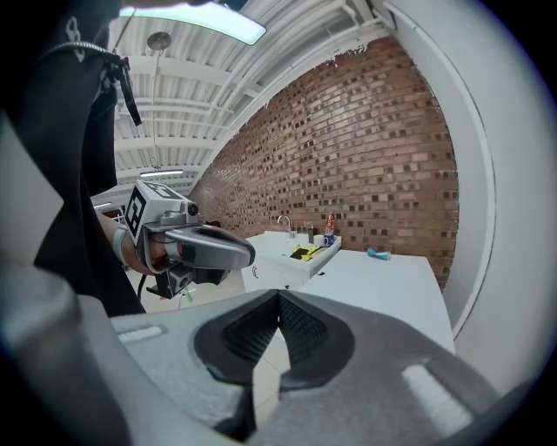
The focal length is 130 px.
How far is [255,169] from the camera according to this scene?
1.69 meters

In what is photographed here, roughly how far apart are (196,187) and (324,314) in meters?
5.72

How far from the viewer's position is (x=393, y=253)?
29.68 inches

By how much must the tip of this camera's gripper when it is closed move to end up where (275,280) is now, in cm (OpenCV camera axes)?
(-3.0, 40.6, 89.6)

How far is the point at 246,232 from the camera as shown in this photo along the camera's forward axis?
2138 millimetres

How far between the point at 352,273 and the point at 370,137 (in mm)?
910

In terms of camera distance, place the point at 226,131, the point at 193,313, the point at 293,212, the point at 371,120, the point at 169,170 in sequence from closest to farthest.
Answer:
the point at 193,313
the point at 371,120
the point at 293,212
the point at 226,131
the point at 169,170

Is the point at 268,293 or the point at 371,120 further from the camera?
the point at 371,120

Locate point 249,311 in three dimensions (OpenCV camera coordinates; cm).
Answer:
(-2.0, 5.9, 7.6)

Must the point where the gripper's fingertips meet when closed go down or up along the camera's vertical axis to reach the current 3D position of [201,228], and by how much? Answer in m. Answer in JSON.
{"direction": "up", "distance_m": 0.044}

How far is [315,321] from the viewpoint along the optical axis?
0.07 m

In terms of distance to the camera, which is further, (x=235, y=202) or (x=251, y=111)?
(x=235, y=202)

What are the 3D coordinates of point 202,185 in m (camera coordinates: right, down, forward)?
(-2.496, -1.205, 3.795)

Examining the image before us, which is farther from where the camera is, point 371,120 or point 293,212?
point 293,212

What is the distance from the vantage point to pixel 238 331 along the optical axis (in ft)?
0.20

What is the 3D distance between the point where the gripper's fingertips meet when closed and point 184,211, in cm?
16.7

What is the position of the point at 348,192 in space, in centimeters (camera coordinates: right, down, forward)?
(52.2, -23.3, 92.8)

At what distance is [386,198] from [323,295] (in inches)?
29.82

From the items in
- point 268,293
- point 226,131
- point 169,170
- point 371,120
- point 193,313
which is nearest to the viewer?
point 193,313

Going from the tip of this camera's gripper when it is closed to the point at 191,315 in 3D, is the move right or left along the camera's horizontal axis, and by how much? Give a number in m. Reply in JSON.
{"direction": "left", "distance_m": 0.046}

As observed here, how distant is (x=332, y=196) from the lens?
3.386ft

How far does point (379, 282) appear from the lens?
1.600 ft

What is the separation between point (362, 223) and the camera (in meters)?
0.90

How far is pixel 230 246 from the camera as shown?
0.457 ft

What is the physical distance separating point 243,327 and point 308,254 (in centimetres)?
80.5

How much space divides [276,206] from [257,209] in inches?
15.70

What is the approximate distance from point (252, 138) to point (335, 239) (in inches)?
64.51
